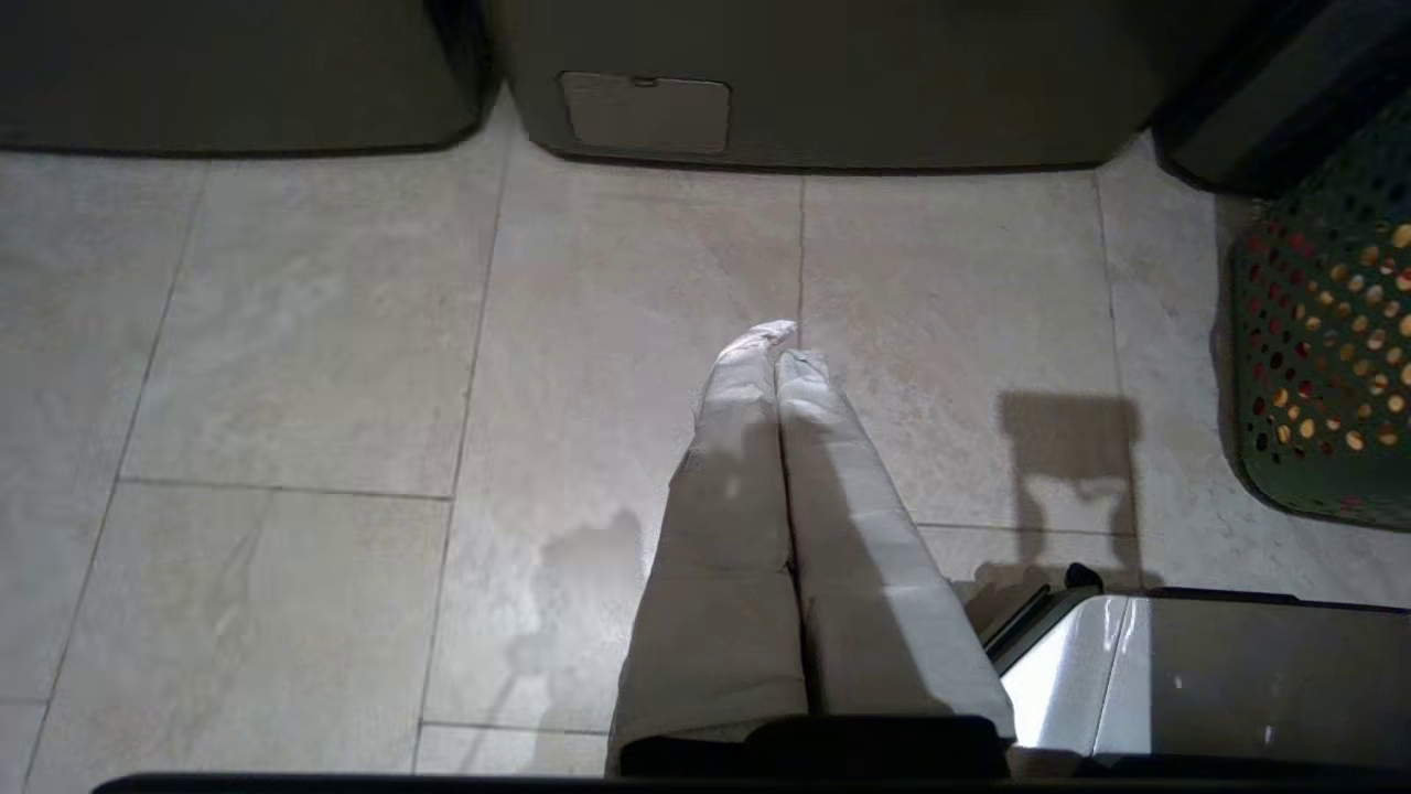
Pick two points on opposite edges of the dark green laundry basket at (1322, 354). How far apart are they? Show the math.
Actual size ≈ 31.6 cm
Edge pixels: (1322, 165), (1322, 515)
Apparent size = 515 - 165 = 350 px
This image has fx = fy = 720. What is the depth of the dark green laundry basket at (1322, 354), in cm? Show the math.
Distance = focal length · actual size / apparent size = 720 · 31.6 / 350 = 65.0 cm
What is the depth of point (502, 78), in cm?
82.2
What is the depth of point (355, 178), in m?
0.785
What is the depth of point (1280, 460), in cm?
64.4
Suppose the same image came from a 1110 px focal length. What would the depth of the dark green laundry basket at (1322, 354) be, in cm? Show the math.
Distance = focal length · actual size / apparent size = 1110 · 31.6 / 350 = 100.2 cm
